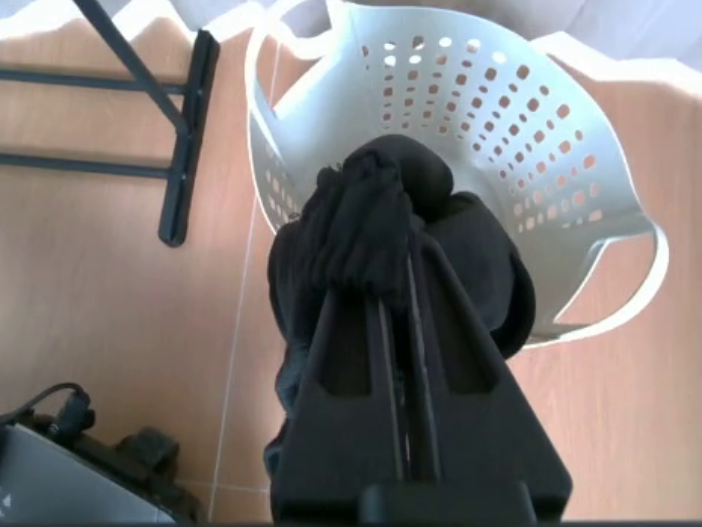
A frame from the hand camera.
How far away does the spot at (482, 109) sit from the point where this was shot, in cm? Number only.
72.2
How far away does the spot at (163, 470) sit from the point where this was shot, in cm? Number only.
74.5
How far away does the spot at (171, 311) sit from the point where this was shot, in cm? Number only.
84.0
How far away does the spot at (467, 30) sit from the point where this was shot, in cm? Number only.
60.1
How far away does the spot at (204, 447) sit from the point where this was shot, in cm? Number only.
79.4
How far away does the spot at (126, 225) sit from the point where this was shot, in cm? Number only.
87.1
